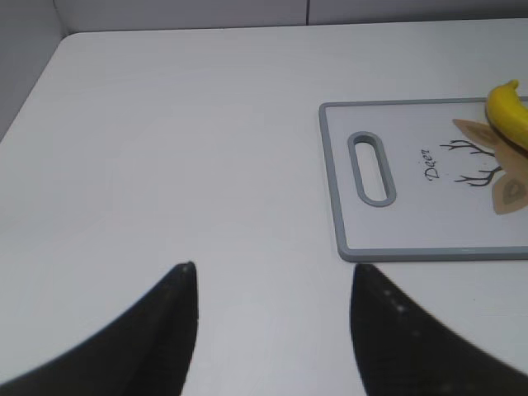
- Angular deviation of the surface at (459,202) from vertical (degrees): 89
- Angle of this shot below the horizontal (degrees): 52
